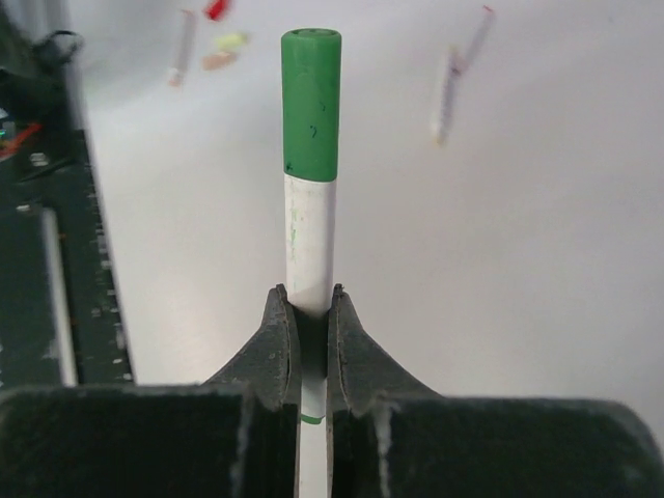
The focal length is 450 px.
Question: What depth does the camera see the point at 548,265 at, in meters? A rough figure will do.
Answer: About 0.35 m.

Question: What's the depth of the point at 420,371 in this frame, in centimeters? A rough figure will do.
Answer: The point at 420,371 sits about 33 cm away.

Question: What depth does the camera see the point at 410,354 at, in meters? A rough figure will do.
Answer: That's 0.34 m.

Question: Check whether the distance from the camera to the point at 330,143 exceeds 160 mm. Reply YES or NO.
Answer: NO

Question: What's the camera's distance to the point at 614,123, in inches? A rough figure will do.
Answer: That's 15 in.

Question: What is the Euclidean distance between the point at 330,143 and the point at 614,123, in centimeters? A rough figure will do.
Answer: Estimated: 38 cm.

